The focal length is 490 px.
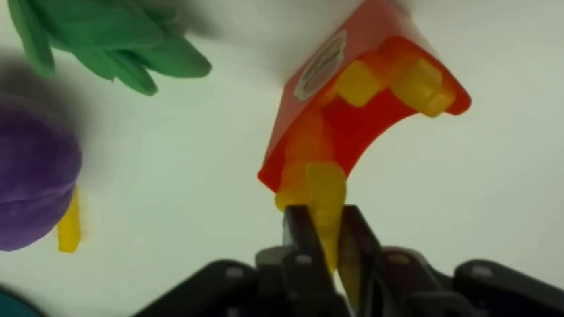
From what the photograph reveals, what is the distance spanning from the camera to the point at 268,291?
12.2 centimetres

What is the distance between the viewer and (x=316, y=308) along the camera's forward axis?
0.10 m

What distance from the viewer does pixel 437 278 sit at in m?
0.13

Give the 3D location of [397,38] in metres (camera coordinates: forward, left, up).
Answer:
(0.160, -0.035, 0.037)

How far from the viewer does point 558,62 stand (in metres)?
0.23

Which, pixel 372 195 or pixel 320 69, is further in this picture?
pixel 372 195

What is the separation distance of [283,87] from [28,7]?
11.5cm

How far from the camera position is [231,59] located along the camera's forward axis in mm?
229

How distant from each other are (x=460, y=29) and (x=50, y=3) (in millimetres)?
163

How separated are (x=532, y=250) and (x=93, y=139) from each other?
0.26 m

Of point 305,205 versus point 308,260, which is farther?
point 305,205

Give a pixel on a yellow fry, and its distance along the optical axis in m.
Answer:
(327, 183), 0.164 m

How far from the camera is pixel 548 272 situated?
31.7cm

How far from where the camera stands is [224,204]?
0.29 meters

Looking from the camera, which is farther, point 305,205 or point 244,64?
point 244,64

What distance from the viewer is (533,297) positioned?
115 millimetres

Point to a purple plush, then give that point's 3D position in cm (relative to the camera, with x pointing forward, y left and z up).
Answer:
(6, 170), at (20.8, 12.2, -0.5)

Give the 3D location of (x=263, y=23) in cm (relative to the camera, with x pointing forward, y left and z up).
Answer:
(21.8, 0.8, 5.8)

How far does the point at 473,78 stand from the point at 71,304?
1.025ft
